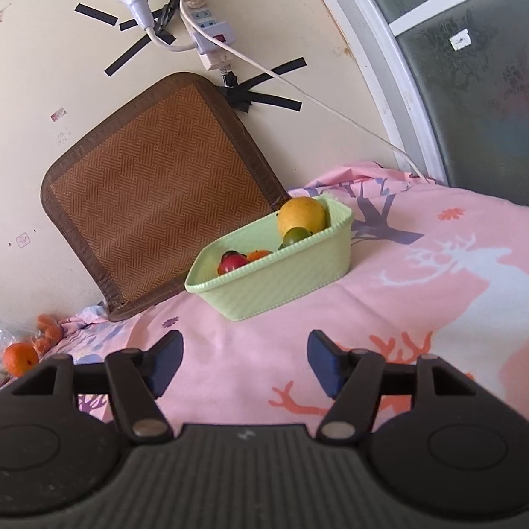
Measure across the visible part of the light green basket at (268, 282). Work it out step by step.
True size: about 14.9 cm
Opposite edges: (197, 294), (350, 227)
Apparent size = sqrt((350 - 197)^2 + (294 - 227)^2) = 167 px
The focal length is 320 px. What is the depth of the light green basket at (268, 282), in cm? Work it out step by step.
Depth = focal length * true size / apparent size = 320 * 14.9 / 167 = 28.6 cm
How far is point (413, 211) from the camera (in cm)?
34.0
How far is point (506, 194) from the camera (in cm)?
33.8
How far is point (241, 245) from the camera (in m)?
0.433
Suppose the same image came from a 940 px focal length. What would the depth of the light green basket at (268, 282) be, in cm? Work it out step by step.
Depth = focal length * true size / apparent size = 940 * 14.9 / 167 = 83.9 cm
